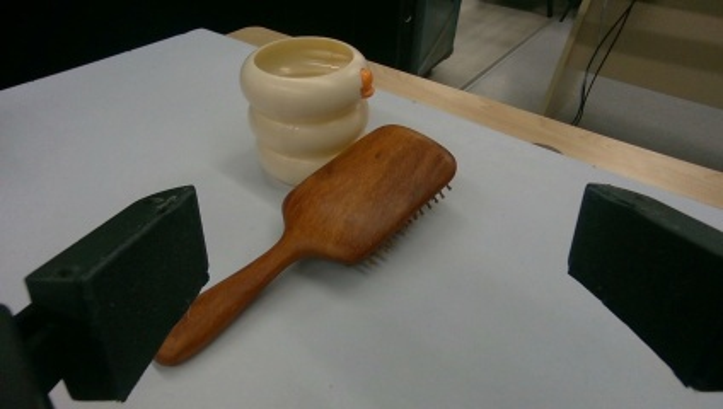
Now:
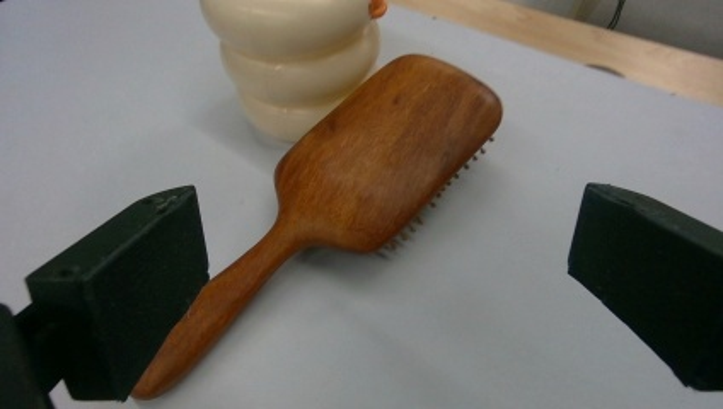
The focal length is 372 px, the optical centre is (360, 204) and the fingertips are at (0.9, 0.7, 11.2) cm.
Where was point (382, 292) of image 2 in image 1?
[361, 298]
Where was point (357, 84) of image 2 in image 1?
[349, 144]
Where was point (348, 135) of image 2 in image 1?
[341, 177]
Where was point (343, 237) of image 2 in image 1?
[333, 249]
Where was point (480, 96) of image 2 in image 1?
[439, 155]
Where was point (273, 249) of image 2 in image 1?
[279, 256]
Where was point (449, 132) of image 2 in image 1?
[415, 178]
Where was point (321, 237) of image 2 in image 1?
[316, 249]
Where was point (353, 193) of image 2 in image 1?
[342, 217]
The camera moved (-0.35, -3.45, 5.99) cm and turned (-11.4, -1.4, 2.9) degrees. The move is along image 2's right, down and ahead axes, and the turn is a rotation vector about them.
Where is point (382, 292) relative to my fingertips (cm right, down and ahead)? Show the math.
Match in image 1: (361, 298)
Lens distortion: small
With the camera's turn undone = (361, 298) rotated by (11.4, 1.4, -2.9) degrees = (373, 222)
Shift in y = 222 - 292 = -70 px
Pixels from centre = 222 - 204 = 18 px
Depth = (focal length * move down - pixels from centre * move ahead) / shift = (372 * (-3.45) - 18 * 5.99) / (-70) = (-1283.4 - 107.82) / (-70) = -1391.22 / (-70) = 19.9 cm
Right of the camera = (x - centre x) * depth / focal length = (382 - 360) * 19.9 / 372 = 1.2 cm
Down from the camera = (y - centre y) * depth / focal length = (292 - 204) * 19.9 / 372 = 4.7 cm
Offset = (right, down, depth) - fingertips = (1.2, 4.7, 19.9) - (0.9, 0.7, 11.2) = (0.3, 4.0, 8.7) cm
Between the fingers? no
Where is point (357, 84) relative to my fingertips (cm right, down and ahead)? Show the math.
Match in image 1: (349, 144)
Lens distortion: small
With the camera's turn undone = (349, 144) rotated by (11.4, 1.4, -2.9) degrees = (353, 65)
Shift in y = 65 - 84 = -19 px
Pixels from centre = 65 - 204 = -139 px
Depth = (focal length * move down - pixels from centre * move ahead) / shift = (372 * (-3.45) - (-139) * 5.99) / (-19) = (-1283.4 - (-832.61)) / (-19) = -450.79 / (-19) = 23.7 cm
Right of the camera = (x - centre x) * depth / focal length = (357 - 360) * 23.7 / 372 = -0.2 cm
Down from the camera = (y - centre y) * depth / focal length = (84 - 204) * 23.7 / 372 = -7.6 cm
Offset = (right, down, depth) - fingertips = (-0.2, -7.6, 23.7) - (0.9, 0.7, 11.2) = (-1.1, -8.3, 12.5) cm
Between the fingers? no
